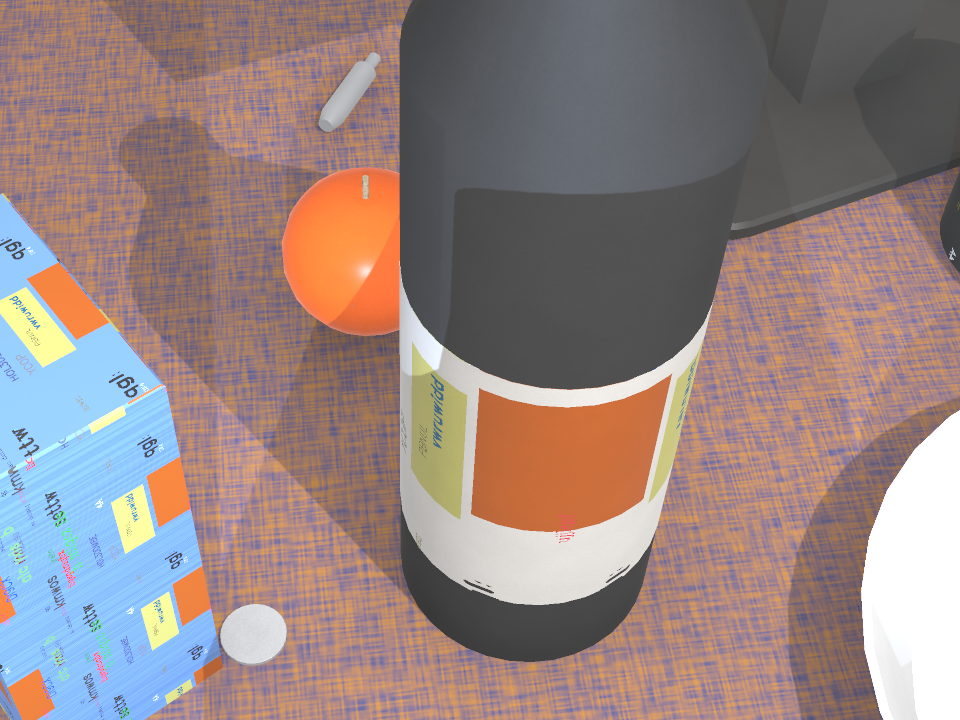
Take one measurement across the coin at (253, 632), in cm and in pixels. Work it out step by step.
Physical span ≈ 2.2 cm
Opposite edges: (253, 604), (253, 665)
Span in the image = 665 - 604 = 61 px
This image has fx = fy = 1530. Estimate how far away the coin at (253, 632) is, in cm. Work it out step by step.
Depth = focal length * physical span / span in the image = 1530 * 2.2 / 61 = 55.2 cm
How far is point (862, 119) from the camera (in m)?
0.68
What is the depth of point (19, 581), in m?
0.40
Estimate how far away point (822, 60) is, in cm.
66.6
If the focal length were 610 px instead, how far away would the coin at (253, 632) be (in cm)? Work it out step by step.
Depth = focal length * physical span / span in the image = 610 * 2.2 / 61 = 22.0 cm
